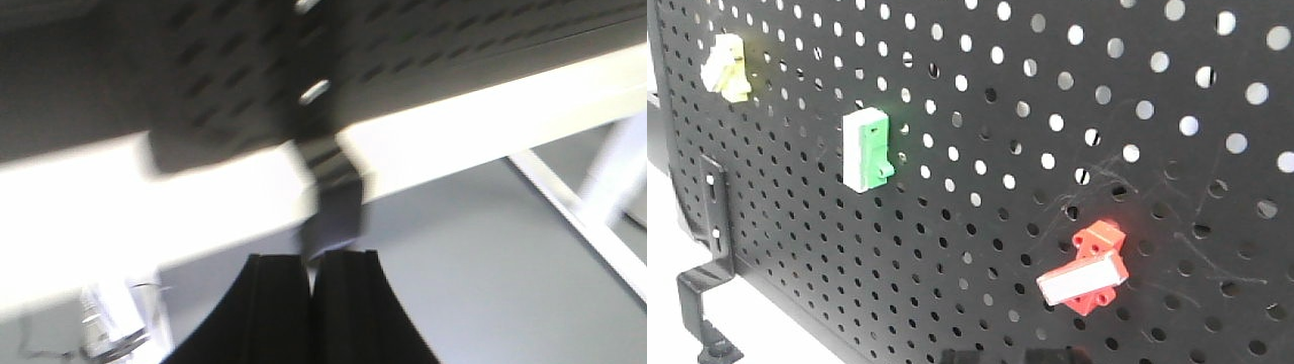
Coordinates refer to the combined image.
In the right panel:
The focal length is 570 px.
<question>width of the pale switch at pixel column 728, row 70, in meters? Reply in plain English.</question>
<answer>About 0.026 metres across.</answer>
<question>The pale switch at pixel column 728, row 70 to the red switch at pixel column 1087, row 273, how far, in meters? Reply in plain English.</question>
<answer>Estimated: 0.246 metres.</answer>
